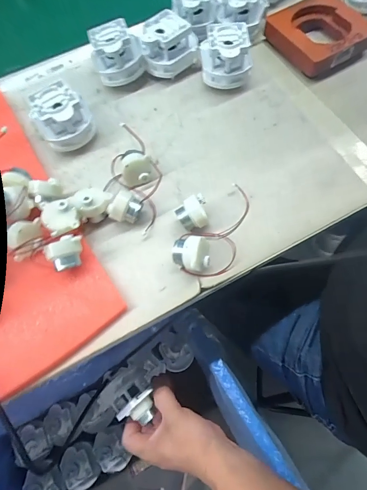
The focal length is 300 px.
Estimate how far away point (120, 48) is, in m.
0.337
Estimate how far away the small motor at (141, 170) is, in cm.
31.1
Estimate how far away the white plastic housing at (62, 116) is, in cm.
32.3
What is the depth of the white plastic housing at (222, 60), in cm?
35.4
